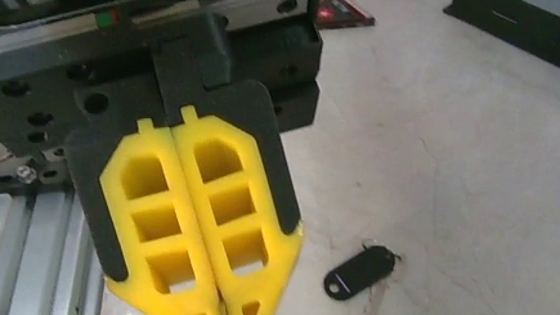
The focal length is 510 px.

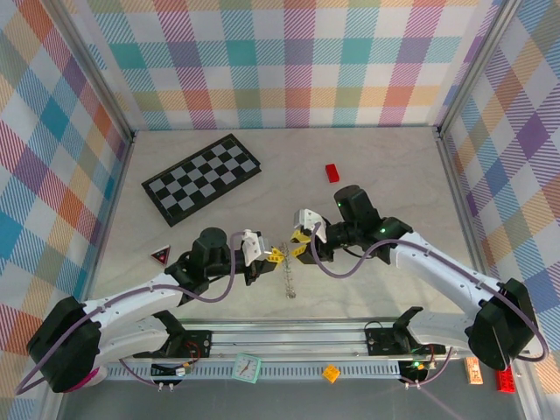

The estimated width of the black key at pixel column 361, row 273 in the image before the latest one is 2.2 centimetres.
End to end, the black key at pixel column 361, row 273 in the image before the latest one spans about 4.9 centimetres.
